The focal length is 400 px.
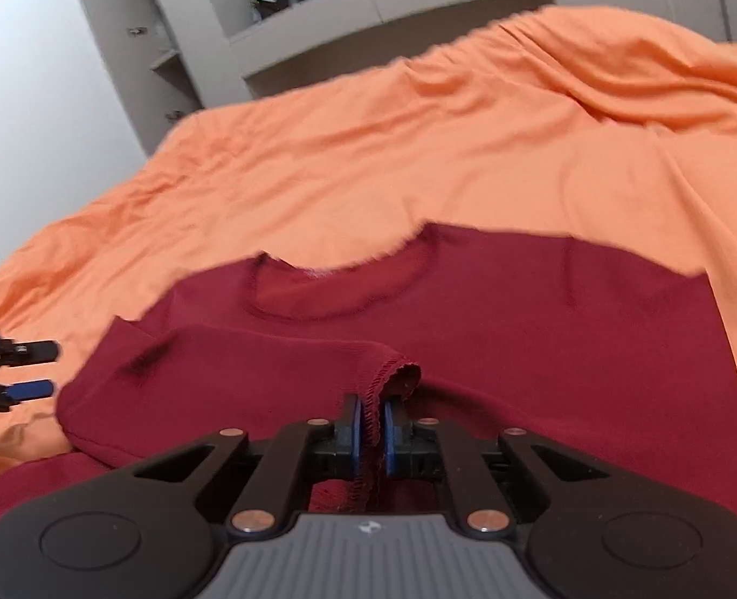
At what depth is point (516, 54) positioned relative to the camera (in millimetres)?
518

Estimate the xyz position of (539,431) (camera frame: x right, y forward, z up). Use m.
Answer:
(0.069, 0.145, -0.053)

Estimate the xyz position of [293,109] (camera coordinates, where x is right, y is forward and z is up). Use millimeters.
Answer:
(-185, 901, 470)

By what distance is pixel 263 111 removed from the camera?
39.31 inches

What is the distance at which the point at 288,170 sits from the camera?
63.4 centimetres

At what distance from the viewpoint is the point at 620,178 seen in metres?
0.289

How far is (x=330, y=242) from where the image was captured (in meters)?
0.377

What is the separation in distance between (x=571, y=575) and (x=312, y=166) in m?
0.621

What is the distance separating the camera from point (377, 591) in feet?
0.134

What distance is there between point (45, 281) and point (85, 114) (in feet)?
4.246

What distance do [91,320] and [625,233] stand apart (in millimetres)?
598

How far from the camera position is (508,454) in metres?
0.081

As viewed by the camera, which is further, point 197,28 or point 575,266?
point 197,28

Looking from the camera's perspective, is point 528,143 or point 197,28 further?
point 197,28

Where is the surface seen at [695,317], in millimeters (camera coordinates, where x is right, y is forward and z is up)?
(176, 162, -8)

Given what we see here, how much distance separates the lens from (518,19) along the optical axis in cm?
53.4

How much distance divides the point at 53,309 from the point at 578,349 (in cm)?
78.0

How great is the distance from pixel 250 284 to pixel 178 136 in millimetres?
983

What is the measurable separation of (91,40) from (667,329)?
7.616 feet

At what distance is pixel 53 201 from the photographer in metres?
1.300

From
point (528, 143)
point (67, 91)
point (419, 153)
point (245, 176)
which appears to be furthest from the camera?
point (67, 91)

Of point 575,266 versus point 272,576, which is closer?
point 272,576

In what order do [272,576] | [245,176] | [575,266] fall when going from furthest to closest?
[245,176]
[575,266]
[272,576]
